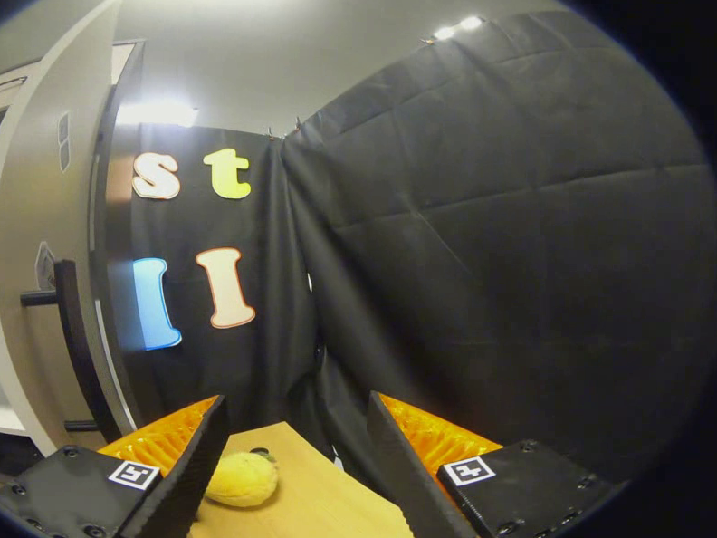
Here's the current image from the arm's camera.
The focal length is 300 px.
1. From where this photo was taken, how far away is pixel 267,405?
39.0 inches
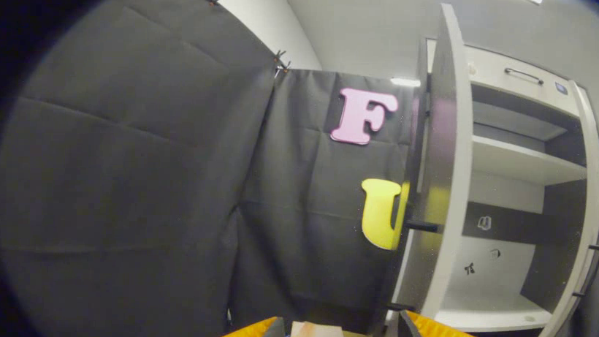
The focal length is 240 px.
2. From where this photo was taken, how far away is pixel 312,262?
38.0 inches
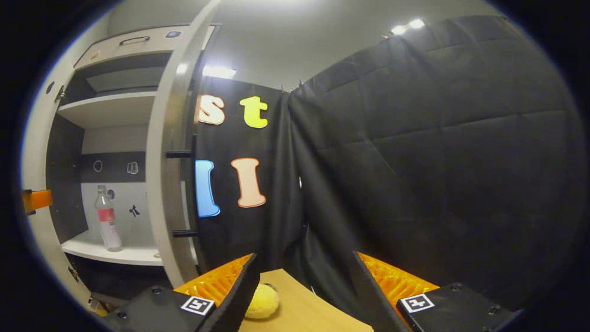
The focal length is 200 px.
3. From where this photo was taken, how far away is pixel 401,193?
26.6 inches
